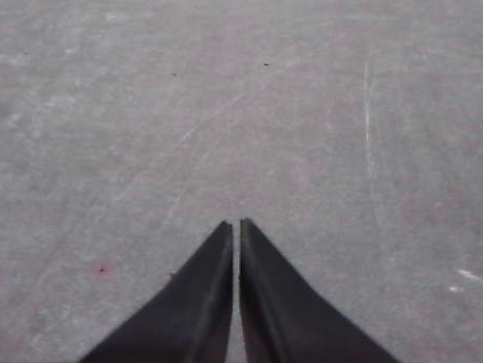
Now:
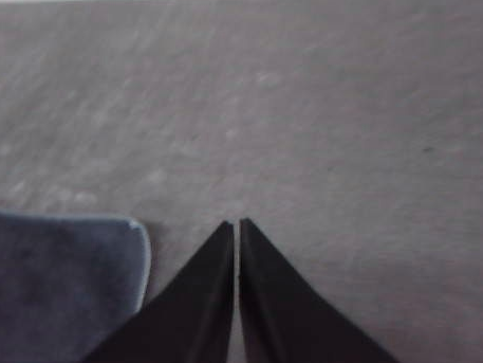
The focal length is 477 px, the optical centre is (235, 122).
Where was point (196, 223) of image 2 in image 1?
[16, 112]
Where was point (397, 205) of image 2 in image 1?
[238, 97]
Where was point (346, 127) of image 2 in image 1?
[191, 49]
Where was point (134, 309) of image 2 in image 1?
out of view
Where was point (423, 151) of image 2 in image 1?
[262, 65]
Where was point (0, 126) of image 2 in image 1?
out of view
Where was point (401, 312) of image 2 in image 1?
[237, 167]
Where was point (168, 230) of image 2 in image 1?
out of view
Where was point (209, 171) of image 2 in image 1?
[40, 76]
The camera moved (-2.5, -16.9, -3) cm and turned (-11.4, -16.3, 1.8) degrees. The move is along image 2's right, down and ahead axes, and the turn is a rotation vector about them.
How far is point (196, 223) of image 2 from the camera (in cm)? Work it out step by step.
In image 1: (16, 112)
Lens distortion: small
With the camera's turn undone = (16, 112) rotated by (11.4, 16.3, -1.8) degrees = (161, 24)
Disparity in y = 24 - 223 = -199 px
Pixels from centre = 24 - 122 = -98 px
Depth = (focal length * move down - pixels from centre * move ahead) / disparity = (477 * (-16.9) - (-98) * (-3)) / (-199) = (-8061.3 - 294) / (-199) = -8355.3 / (-199) = 42.0 cm
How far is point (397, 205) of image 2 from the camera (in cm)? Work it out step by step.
In image 1: (238, 97)
Lens distortion: small
With the camera's turn undone = (238, 97) rotated by (11.4, 16.3, -1.8) degrees = (378, -7)
Disparity in y = -7 - 205 = -212 px
Pixels from centre = -7 - 122 = -129 px
Depth = (focal length * move down - pixels from centre * move ahead) / disparity = (477 * (-16.9) - (-129) * (-3)) / (-212) = (-8061.3 - 387) / (-212) = -8448.3 / (-212) = 39.9 cm
